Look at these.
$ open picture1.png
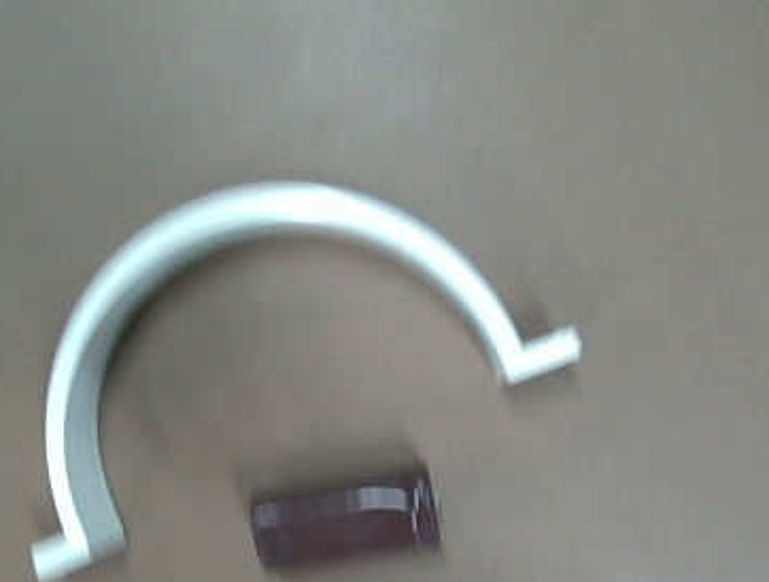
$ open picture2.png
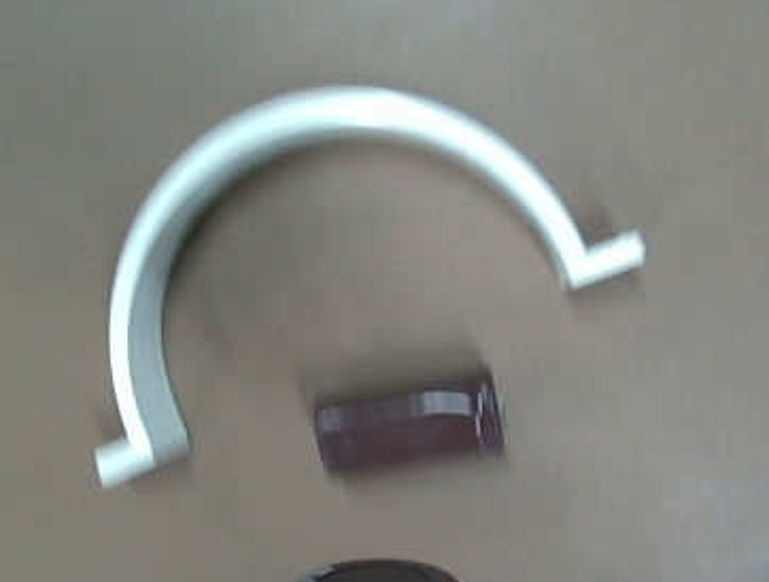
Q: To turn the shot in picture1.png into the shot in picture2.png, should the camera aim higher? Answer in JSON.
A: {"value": "no"}
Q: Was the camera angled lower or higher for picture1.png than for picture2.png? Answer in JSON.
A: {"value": "higher"}
